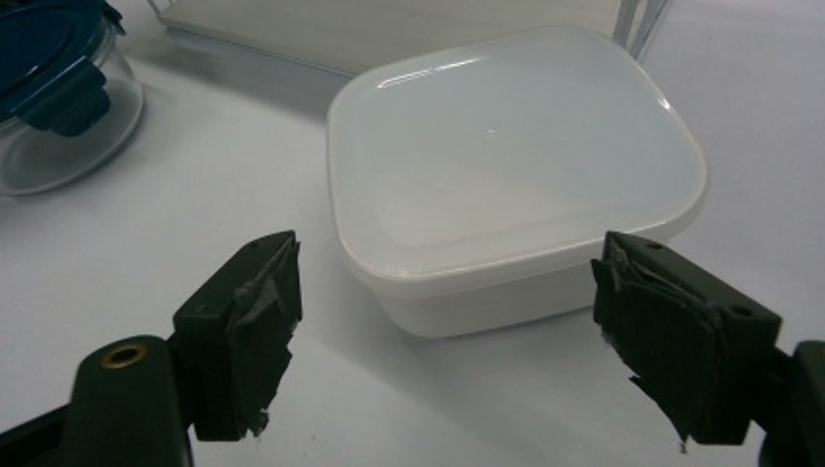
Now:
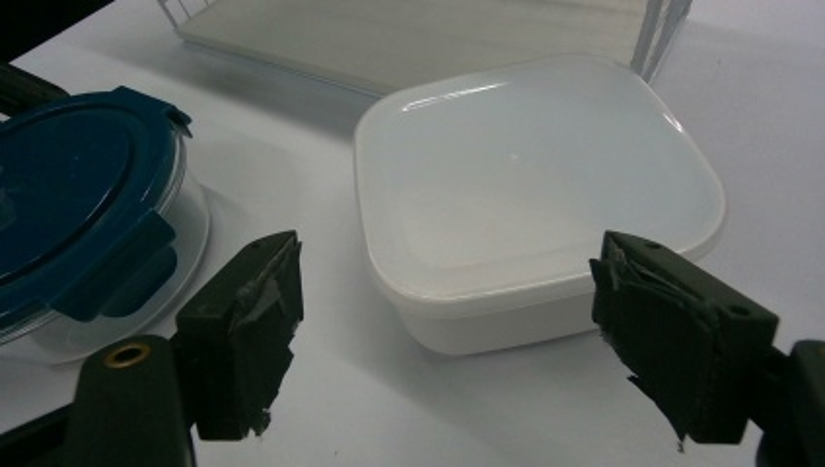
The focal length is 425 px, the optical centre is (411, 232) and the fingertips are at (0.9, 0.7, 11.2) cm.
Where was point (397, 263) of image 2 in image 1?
[370, 243]
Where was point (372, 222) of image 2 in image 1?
[339, 200]
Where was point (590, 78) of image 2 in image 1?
[572, 51]
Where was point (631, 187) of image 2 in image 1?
[612, 162]
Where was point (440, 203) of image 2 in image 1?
[414, 180]
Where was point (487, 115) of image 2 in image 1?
[466, 91]
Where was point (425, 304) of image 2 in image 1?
[399, 284]
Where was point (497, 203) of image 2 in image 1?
[474, 180]
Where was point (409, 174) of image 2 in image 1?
[381, 151]
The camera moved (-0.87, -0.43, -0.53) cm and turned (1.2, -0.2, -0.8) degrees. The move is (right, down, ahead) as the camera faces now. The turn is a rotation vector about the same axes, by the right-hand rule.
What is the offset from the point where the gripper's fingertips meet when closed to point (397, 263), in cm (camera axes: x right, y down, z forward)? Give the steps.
Match in image 1: (370, 243)
Lens distortion: small
Corrected for the turn = (370, 243) rotated by (-1.2, 0.2, 0.8) degrees = (371, 251)
Parallax in x = 371 − 397 = -26 px
Pixels from centre = 371 − 411 = -40 px
Depth = (focal length × move right − pixels from centre × move ahead) ÷ parallax = (425 × (-0.87) − (-40) × (-0.53)) ÷ (-26) = (-369.75 − 21.2) ÷ (-26) = -390.95 ÷ (-26) = 15.0 cm
Right of the camera = (x − centre x) × depth ÷ focal length = (397 − 411) × 15.0 ÷ 425 = -0.5 cm
Down from the camera = (y − centre y) × depth ÷ focal length = (263 − 232) × 15.0 ÷ 425 = 1.1 cm
From the fingertips = (right, down, depth) − fingertips = (-0.5, 1.1, 15.0) − (0.9, 0.7, 11.2) = (-1.4, 0.4, 3.8) cm
Between the fingers? no
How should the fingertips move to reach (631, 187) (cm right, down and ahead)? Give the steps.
Match in image 1: (612, 162)
Lens distortion: small
Corrected for the turn = (612, 162) rotated by (-1.2, 0.2, 0.8) degrees = (614, 174)
Parallax in x = 614 − 631 = -17 px
Pixels from centre = 614 − 411 = 203 px
Depth = (focal length × move right − pixels from centre × move ahead) ÷ parallax = (425 × (-0.87) − 203 × (-0.53)) ÷ (-17) = (-369.75 − (-107.59)) ÷ (-17) = -262.16 ÷ (-17) = 15.4 cm
Right of the camera = (x − centre x) × depth ÷ focal length = (631 − 411) × 15.4 ÷ 425 = 8.0 cm
Down from the camera = (y − centre y) × depth ÷ focal length = (187 − 232) × 15.4 ÷ 425 = -1.6 cm
From the fingertips = (right, down, depth) − fingertips = (8.0, -1.6, 15.4) − (0.9, 0.7, 11.2) = (7.1, -2.3, 4.2) cm
Between the fingers? no
